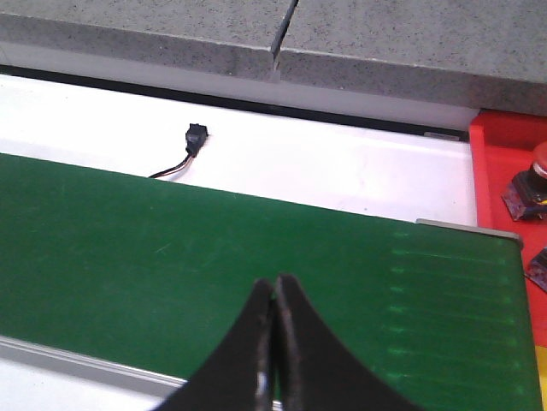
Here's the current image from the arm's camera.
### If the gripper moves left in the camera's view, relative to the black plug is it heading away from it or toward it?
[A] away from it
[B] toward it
[B] toward it

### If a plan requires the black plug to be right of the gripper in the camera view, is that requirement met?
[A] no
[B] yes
[A] no

